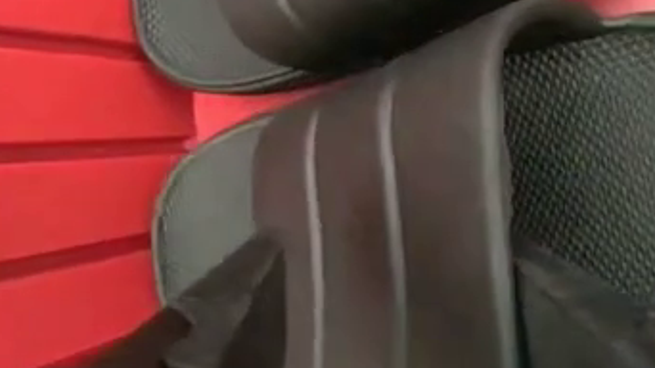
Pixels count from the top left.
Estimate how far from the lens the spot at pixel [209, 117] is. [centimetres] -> 21.8
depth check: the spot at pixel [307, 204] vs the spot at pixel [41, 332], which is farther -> spot at pixel [41, 332]
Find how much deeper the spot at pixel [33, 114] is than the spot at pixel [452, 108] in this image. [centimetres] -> 7.7
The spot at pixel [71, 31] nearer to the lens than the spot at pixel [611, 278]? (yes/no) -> no
